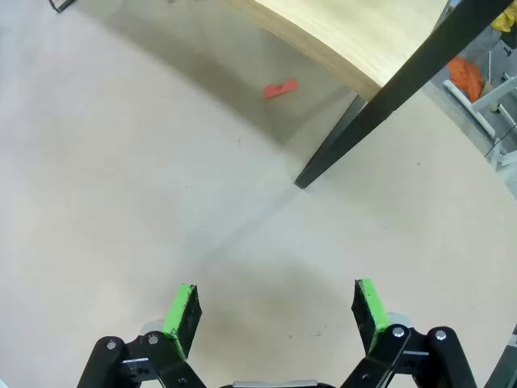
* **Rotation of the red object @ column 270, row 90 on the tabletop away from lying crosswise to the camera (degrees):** 24
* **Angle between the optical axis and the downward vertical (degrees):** 13
